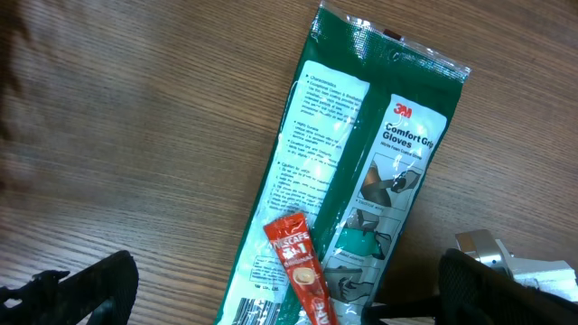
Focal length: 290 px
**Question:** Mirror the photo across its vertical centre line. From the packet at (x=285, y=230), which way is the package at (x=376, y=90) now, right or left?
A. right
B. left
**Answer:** B. left

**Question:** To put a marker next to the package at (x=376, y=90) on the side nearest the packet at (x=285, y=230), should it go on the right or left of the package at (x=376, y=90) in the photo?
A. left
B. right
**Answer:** A. left

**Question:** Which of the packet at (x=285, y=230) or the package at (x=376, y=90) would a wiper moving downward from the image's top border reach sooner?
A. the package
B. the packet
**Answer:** A. the package

